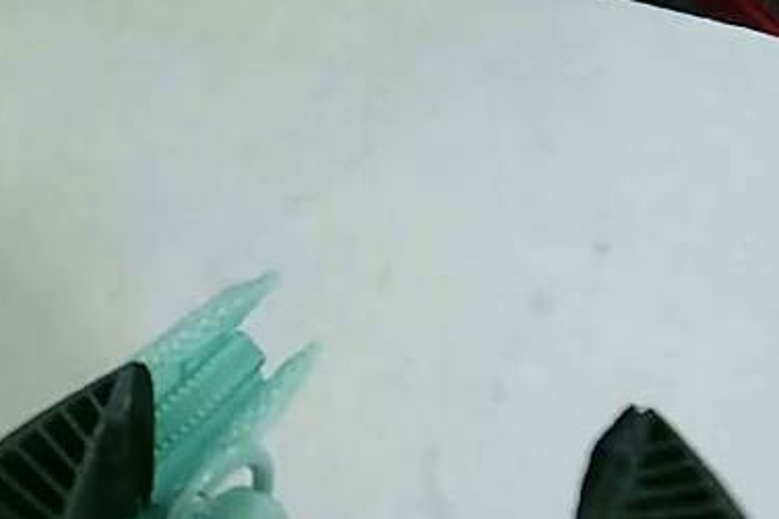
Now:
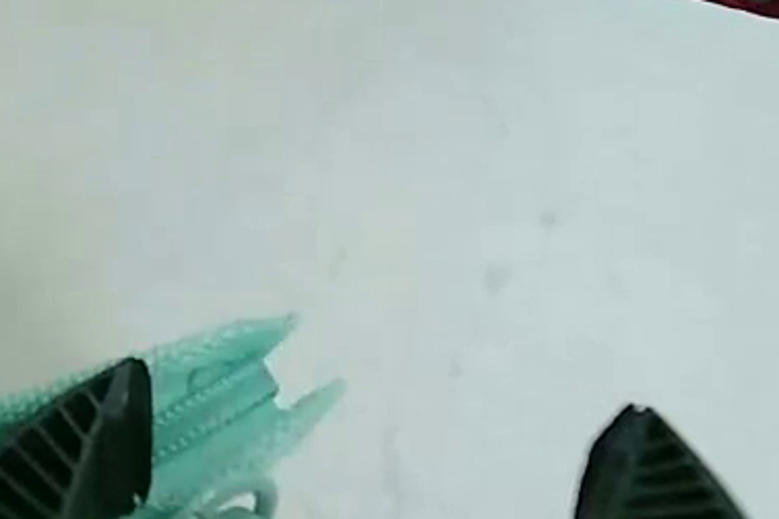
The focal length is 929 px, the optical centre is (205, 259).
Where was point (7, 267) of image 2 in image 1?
[53, 276]
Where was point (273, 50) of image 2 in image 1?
[321, 69]
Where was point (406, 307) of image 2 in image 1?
[448, 327]
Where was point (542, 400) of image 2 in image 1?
[584, 424]
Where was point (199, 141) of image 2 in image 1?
[245, 157]
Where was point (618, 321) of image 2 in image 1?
[663, 348]
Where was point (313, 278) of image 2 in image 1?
[355, 295]
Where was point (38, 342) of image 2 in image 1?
[82, 350]
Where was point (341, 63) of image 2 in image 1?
[389, 83]
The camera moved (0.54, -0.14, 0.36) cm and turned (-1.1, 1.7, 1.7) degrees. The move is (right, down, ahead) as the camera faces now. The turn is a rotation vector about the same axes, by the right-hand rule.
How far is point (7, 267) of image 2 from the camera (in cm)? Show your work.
Same point in image 1: (53, 276)
Lens distortion: small
With the camera's turn undone = (53, 276) rotated by (1.1, -1.7, -1.7) degrees = (25, 263)
Shift in x = 25 − 7 = 18 px
Pixels from centre = 25 − 205 = -180 px
Depth = (focal length × move right − pixels from centre × move ahead) ÷ shift = (929 × 0.54 − (-180) × 0.36) ÷ 18 = (501.66 − (-64.8)) ÷ 18 = 566.46 ÷ 18 = 31.5 cm
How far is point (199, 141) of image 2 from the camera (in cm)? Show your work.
Same point in image 1: (245, 157)
Lens distortion: small
With the camera's turn undone = (245, 157) rotated by (1.1, -1.7, -1.7) degrees = (214, 138)
Shift in x = 214 − 199 = 15 px
Pixels from centre = 214 − 205 = 9 px
Depth = (focal length × move right − pixels from centre × move ahead) ÷ shift = (929 × 0.54 − 9 × 0.36) ÷ 15 = (501.66 − 3.24) ÷ 15 = 498.42 ÷ 15 = 33.2 cm
